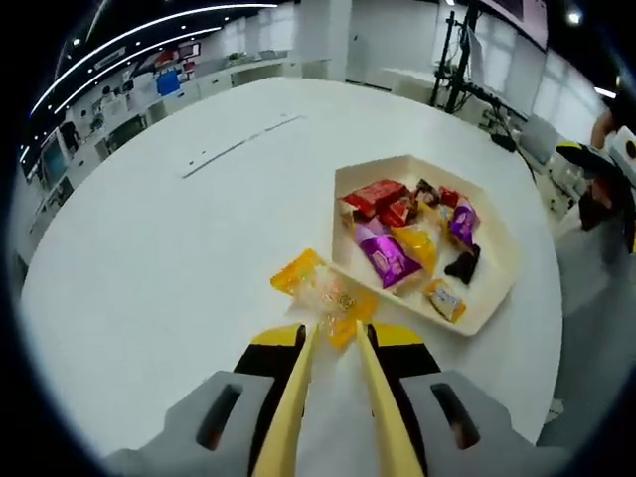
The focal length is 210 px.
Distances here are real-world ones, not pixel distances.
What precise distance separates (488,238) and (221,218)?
1.009 ft

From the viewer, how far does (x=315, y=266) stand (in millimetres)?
149

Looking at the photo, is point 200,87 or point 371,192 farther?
point 200,87

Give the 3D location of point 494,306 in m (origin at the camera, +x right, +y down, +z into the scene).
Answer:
(0.126, 0.055, 0.122)

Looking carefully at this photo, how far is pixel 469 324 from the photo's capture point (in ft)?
0.407

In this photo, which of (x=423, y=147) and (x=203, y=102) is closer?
(x=423, y=147)

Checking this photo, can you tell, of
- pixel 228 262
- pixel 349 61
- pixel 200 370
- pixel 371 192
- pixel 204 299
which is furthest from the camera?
pixel 349 61

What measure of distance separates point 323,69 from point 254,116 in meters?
3.981

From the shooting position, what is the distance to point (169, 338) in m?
0.123

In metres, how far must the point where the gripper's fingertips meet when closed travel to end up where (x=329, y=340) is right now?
0.026

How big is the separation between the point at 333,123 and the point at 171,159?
0.337 m

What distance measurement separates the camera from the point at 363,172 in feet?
0.748

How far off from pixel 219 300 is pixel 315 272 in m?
0.089

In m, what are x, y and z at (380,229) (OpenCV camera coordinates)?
(0.040, -0.006, 0.179)

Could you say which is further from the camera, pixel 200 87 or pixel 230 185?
pixel 200 87

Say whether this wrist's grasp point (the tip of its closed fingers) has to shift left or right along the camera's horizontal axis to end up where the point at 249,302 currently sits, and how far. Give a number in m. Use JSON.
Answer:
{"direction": "left", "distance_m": 0.065}

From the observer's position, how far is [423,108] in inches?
21.81

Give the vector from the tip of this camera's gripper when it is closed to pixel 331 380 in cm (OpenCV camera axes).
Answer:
(0.1, 5.0, -0.3)

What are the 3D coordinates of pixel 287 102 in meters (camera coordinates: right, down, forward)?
(-0.125, -0.364, 0.483)

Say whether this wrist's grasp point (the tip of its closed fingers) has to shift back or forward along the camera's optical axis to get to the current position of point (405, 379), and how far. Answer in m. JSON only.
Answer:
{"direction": "back", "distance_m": 0.067}

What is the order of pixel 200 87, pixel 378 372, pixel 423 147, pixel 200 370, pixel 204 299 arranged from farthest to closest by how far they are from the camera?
pixel 200 87 > pixel 423 147 > pixel 204 299 > pixel 200 370 > pixel 378 372

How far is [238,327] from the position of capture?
0.462 ft

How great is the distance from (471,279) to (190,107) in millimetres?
968

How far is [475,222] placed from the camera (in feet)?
0.690

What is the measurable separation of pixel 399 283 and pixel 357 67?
5.143 meters

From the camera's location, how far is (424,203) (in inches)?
8.23

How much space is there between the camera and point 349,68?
11.990ft
